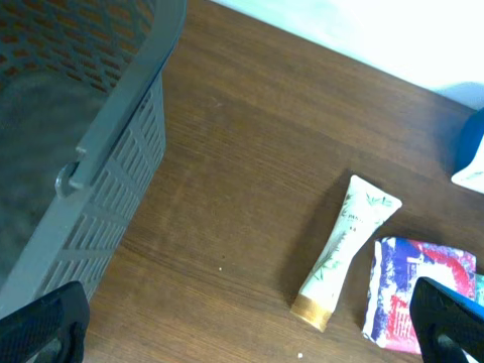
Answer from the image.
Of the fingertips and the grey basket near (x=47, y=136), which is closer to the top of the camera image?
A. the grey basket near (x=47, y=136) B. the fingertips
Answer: A
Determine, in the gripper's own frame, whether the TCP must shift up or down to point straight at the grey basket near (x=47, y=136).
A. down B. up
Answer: A
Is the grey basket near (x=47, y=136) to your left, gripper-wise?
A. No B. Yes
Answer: B
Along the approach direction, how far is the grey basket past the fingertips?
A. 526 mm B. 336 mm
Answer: B
